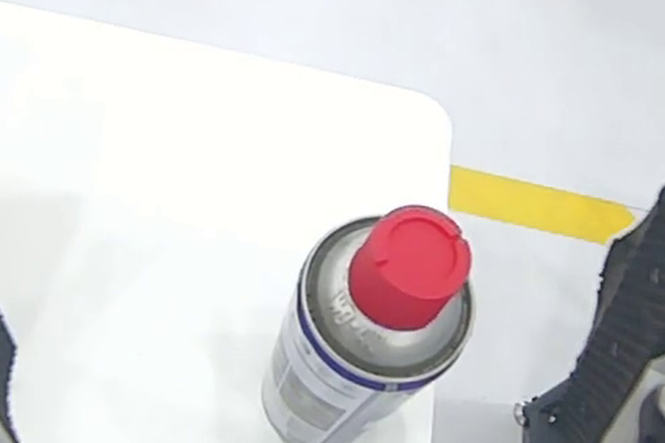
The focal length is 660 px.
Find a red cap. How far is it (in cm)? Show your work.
Location: (410, 265)
Endpoints: (368, 315), (450, 218)
Span in pixels = √((450 − 368)² + (315 − 218)²) = 127 px
Physical span ≈ 4.1 cm
Depth = focal length × physical span / span in pixels = 660 × 4.1 / 127 = 21.3 cm
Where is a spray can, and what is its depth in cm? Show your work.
Location: (380, 310)
Endpoints: (294, 303), (454, 360)
Span in pixels = √((454 − 294)² + (360 − 303)²) = 170 px
Physical span ≈ 5.9 cm
Depth = focal length × physical span / span in pixels = 660 × 5.9 / 170 = 22.9 cm
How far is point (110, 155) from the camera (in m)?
0.418
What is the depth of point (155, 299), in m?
0.378
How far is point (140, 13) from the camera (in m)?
1.318
